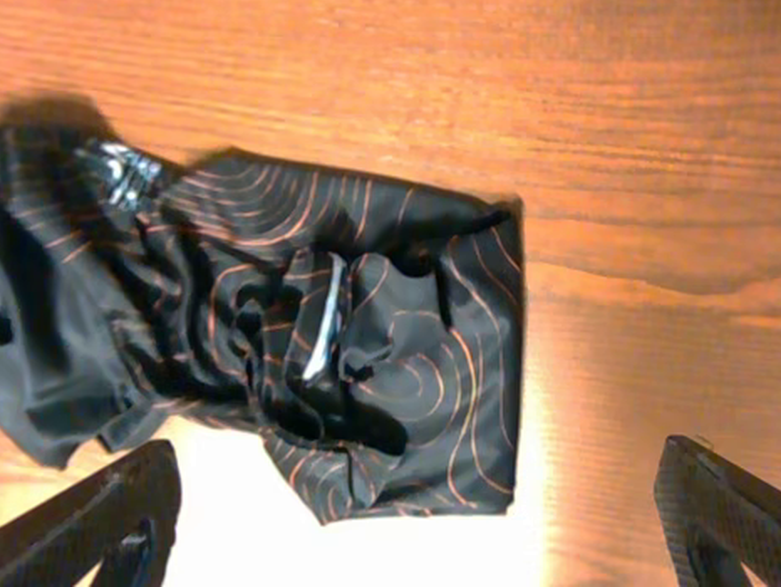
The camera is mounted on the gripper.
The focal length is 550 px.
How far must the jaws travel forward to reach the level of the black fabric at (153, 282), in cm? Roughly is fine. About 22 centimetres.
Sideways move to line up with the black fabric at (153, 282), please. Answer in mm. 155 millimetres left.
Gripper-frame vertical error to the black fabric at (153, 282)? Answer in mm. 61 millimetres down.
